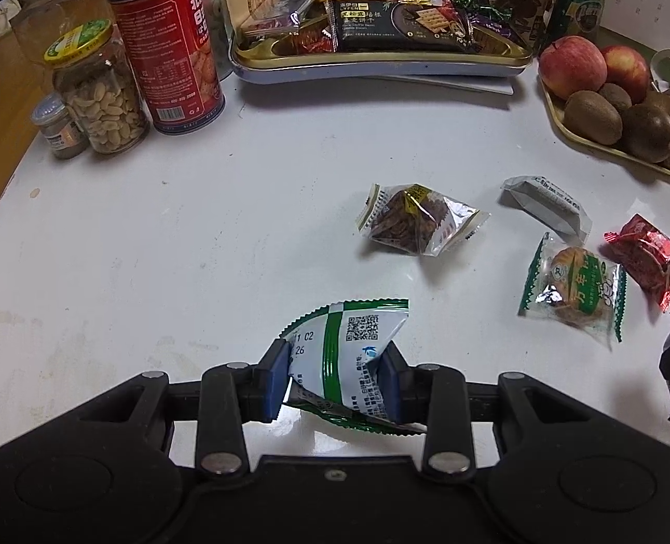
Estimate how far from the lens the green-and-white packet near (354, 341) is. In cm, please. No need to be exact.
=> ~13 centimetres
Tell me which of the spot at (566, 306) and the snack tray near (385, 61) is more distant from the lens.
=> the snack tray near (385, 61)
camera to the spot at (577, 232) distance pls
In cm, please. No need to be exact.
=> ~23 centimetres
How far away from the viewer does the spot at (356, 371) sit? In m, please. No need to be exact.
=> ~0.13 metres
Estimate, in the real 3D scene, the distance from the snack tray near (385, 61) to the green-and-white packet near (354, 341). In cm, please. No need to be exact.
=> ~25 centimetres
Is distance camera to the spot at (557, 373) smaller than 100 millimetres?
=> no
